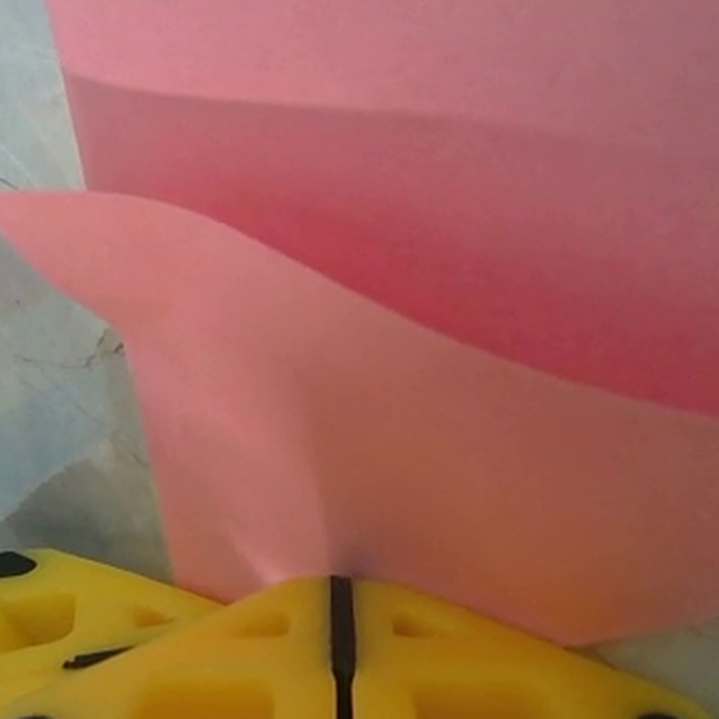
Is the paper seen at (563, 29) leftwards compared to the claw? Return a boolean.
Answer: False
